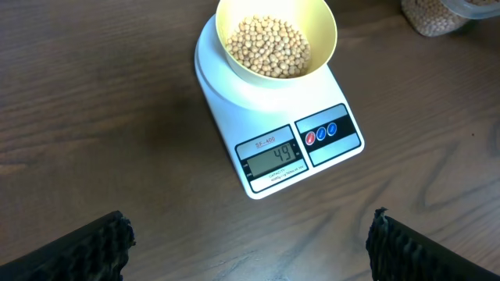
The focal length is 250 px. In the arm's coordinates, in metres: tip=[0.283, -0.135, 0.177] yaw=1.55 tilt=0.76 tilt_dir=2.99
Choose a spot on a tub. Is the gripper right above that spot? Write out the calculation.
Tub: at (437, 15)
Going straight down, the gripper lands at: (228, 222)
Gap right in the picture ≈ 0.260 m
Gap up in the picture ≈ 0.262 m
Picture right, in the arm's axes = (cos(yaw), sin(yaw)) = (cos(1.55), sin(1.55)) = (0.021, 1.000)
Picture up, in the arm's axes = (-sin(yaw), cos(yaw)) = (-1.000, 0.021)
Move = gap right × picture right + gap up × picture up = 0.260 × (0.021, 1.000) + 0.262 × (-1.000, 0.021) = (-0.257, 0.266) m
Goal = tip + move = (0.283, -0.135) + (-0.257, 0.266) = (0.026, 0.131) m
Length of the move = √((-0.257)² + 0.266²) = 0.370 m
Lined up (within 0.02 m)? 0.370 ≥ 0.02, so no
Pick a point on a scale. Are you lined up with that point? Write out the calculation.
Scale: at (337, 147)
Going straight down, the gripper lands at: (228, 222)
Gap right in the picture ≈ 0.119 m
Gap up in the picture ≈ 0.083 m
Picture right, in the arm's axes = (cos(yaw), sin(yaw)) = (cos(1.55), sin(1.55)) = (0.021, 1.000)
Picture up, in the arm's axes = (-sin(yaw), cos(yaw)) = (-1.000, 0.021)
Move = gap right × picture right + gap up × picture up = 0.119 × (0.021, 1.000) + 0.083 × (-1.000, 0.021) = (-0.081, 0.121) m
Goal = tip + move = (0.283, -0.135) + (-0.081, 0.121) = (0.202, -0.014) m
Length of the move = √((-0.081)² + 0.121²) = 0.146 m
Lined up (within 0.02 m)? 0.146 ≥ 0.02, so no
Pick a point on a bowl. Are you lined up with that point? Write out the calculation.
Bowl: at (327, 32)
Going straight down, the gripper lands at: (228, 222)
Gap right in the picture ≈ 0.090 m
Gap up in the picture ≈ 0.188 m
Picture right, in the arm's axes = (cos(yaw), sin(yaw)) = (cos(1.55), sin(1.55)) = (0.021, 1.000)
Picture up, in the arm's axes = (-sin(yaw), cos(yaw)) = (-1.000, 0.021)
Move = gap right × picture right + gap up × picture up = 0.090 × (0.021, 1.000) + 0.188 × (-1.000, 0.021) = (-0.186, 0.094) m
Goal = tip + move = (0.283, -0.135) + (-0.186, 0.094) = (0.097, -0.041) m
Length of the move = √((-0.186)² + 0.094²) = 0.208 m
Lined up (within 0.02 m)? 0.208 ≥ 0.02, so no
